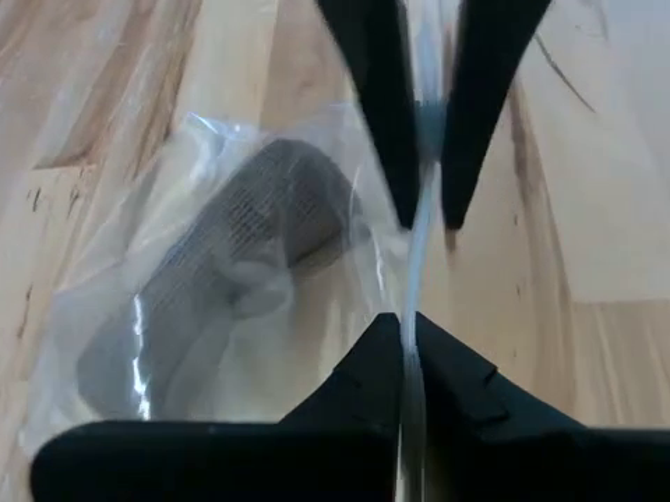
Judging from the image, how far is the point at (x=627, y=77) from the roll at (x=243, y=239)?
19.5 centimeters

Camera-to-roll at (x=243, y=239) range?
19.0 centimeters

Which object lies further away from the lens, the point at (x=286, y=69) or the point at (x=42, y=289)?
the point at (x=286, y=69)

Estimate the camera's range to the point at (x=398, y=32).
9.4 centimeters

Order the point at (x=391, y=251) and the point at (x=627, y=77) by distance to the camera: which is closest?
the point at (x=391, y=251)

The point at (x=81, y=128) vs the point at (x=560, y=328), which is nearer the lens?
the point at (x=560, y=328)

